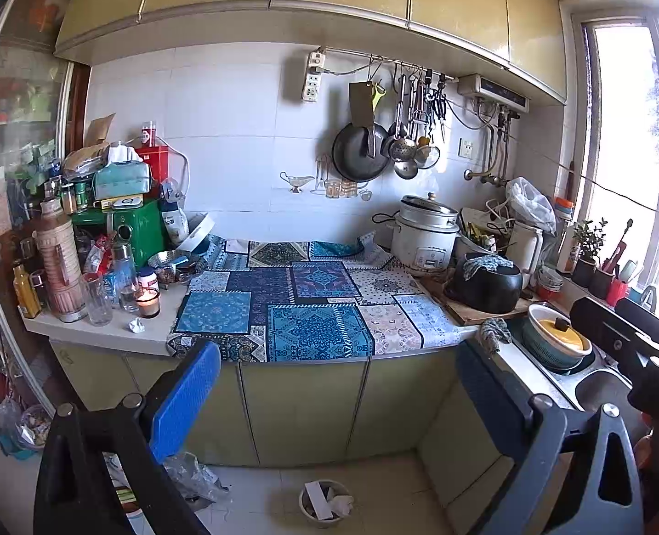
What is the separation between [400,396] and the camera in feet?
2.773

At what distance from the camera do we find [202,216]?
3.500ft

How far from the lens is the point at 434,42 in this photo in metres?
0.638

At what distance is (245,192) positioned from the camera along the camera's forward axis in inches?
42.50

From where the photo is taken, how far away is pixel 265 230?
45.46 inches

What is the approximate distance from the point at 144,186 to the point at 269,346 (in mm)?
677

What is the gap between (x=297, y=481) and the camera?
91.6 cm

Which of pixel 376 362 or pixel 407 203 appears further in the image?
pixel 407 203

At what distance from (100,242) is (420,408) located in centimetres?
120.8

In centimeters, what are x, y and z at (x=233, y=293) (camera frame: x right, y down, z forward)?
(-29.7, 8.1, 83.5)

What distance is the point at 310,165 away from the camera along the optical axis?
41.96 inches

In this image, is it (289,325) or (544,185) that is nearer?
(289,325)

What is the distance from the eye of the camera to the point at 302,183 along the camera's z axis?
1091mm

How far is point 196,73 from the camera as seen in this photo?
0.834 metres

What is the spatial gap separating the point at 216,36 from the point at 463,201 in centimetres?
128.8

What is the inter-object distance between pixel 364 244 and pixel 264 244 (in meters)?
0.412

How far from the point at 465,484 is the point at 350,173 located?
49.09 inches

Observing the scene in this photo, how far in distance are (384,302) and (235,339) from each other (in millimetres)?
466

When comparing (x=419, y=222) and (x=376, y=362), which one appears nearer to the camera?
(x=376, y=362)

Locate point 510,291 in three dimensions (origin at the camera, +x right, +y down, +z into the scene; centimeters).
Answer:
(58.4, 8.1, 77.8)

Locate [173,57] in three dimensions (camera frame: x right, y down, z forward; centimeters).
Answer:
(-64.3, -84.8, 77.4)
